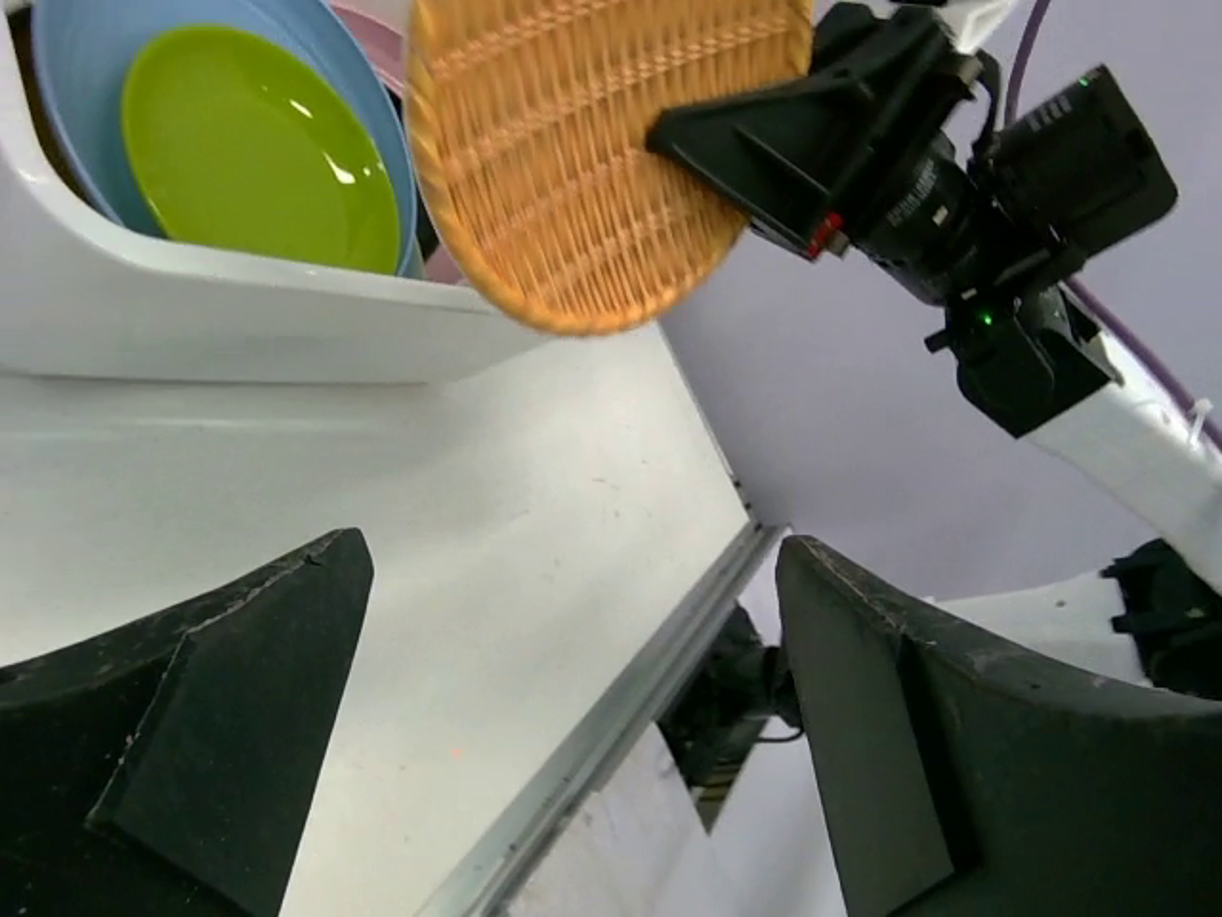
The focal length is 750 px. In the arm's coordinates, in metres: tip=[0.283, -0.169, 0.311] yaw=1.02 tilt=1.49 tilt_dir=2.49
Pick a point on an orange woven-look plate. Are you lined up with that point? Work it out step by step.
Orange woven-look plate: at (575, 228)
Going straight down, the gripper lands at: (54, 745)
Offset right in the image ≈ 0.034 m
Offset up in the image ≈ 0.150 m
Image right, in the arm's axes = (cos(yaw), sin(yaw)) = (cos(1.02), sin(1.02)) = (0.523, 0.852)
Image up, in the arm's axes = (-sin(yaw), cos(yaw)) = (-0.852, 0.523)
Move = offset right × image right + offset up × image up = 0.034 × (0.523, 0.852) + 0.150 × (-0.852, 0.523) = (-0.110, 0.107) m
New position = tip + move = (0.283, -0.169) + (-0.110, 0.107) = (0.173, -0.062) m
Distance to move = √((-0.110)² + 0.107²) = 0.153 m
Lined up (within 0.02 m)? 0.153 ≥ 0.02, so no
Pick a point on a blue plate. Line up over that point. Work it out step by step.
Blue plate: at (86, 39)
Going straight down, the gripper lands at: (54, 745)
Offset right in the image ≈ -0.110 m (measured in the arm's xy plane; from this camera angle, the point appears right of the landing spot)
Offset up in the image ≈ 0.250 m
Image right, in the arm's axes = (cos(yaw), sin(yaw)) = (cos(1.02), sin(1.02)) = (0.523, 0.852)
Image up, in the arm's axes = (-sin(yaw), cos(yaw)) = (-0.852, 0.523)
Move = offset right × image right + offset up × image up = -0.110 × (0.523, 0.852) + 0.250 × (-0.852, 0.523) = (-0.271, 0.037) m
New position = tip + move = (0.283, -0.169) + (-0.271, 0.037) = (0.012, -0.132) m
Distance to move = √((-0.271)² + 0.037²) = 0.274 m
Lined up already (within 0.02 m)? 0.274 ≥ 0.02, so no
